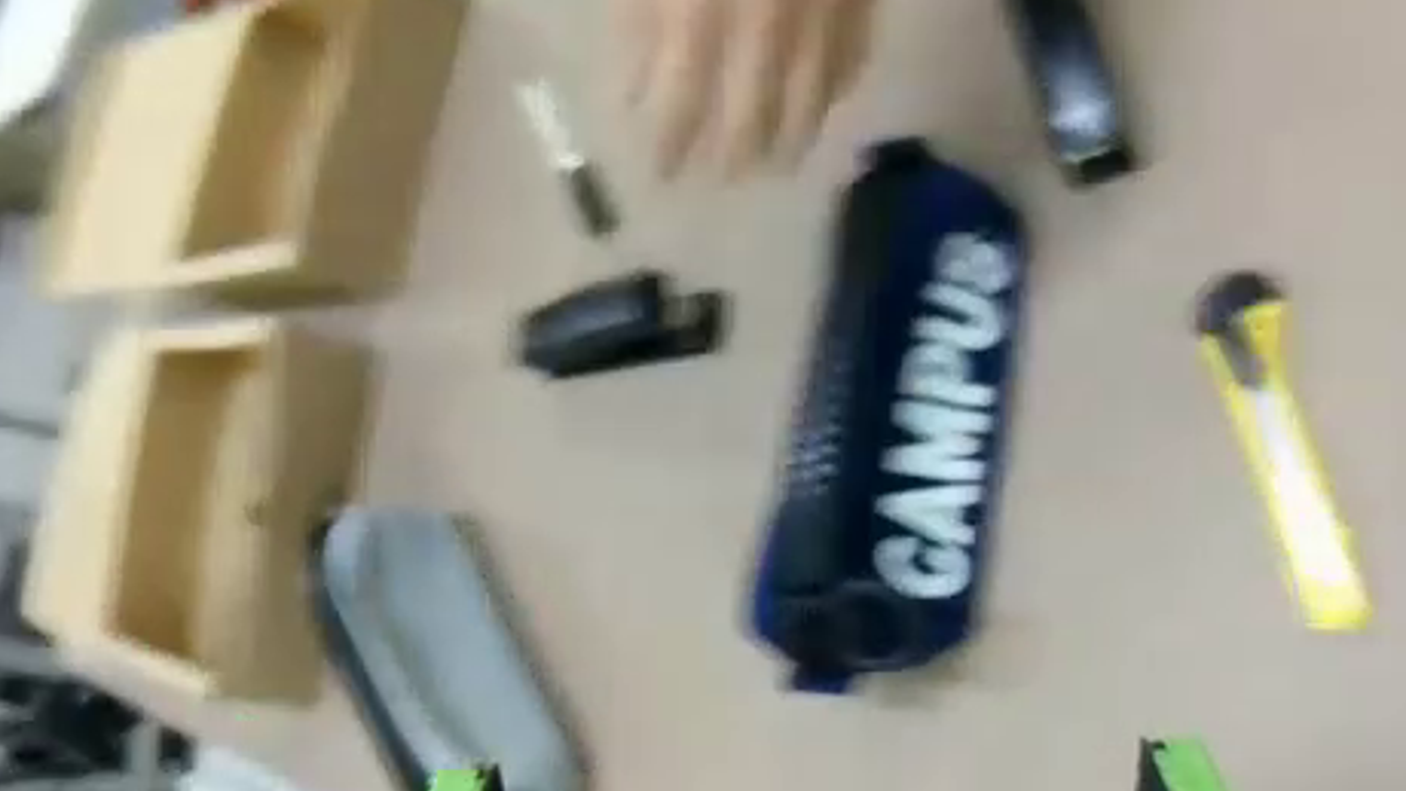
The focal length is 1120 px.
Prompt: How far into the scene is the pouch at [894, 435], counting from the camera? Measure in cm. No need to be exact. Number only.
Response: 43

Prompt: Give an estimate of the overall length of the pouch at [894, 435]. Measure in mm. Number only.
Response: 215

